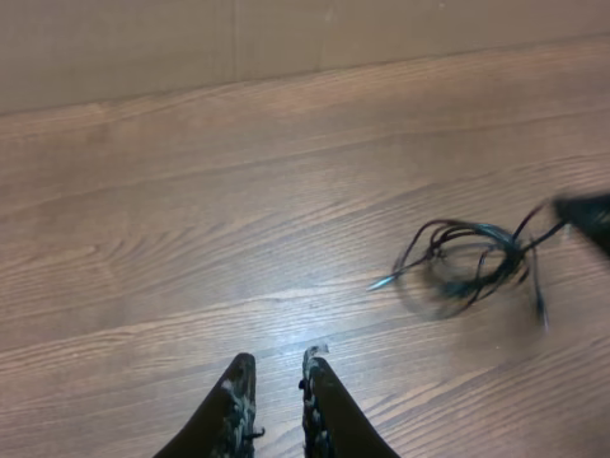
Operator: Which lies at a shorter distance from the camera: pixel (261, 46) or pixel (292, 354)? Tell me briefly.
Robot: Pixel (292, 354) is nearer the lens.
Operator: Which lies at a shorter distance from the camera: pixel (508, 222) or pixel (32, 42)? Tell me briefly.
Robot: Pixel (32, 42) is nearer the lens.
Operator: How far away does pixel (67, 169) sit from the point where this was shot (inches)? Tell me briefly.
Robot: Approximately 24.1 inches.
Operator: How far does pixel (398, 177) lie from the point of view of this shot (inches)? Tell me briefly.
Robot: Its depth is about 26.5 inches.
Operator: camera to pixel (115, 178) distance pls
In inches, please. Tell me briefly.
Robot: 24.2 inches or so.
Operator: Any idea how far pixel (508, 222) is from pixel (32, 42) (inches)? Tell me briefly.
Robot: Somewhere around 29.4 inches.
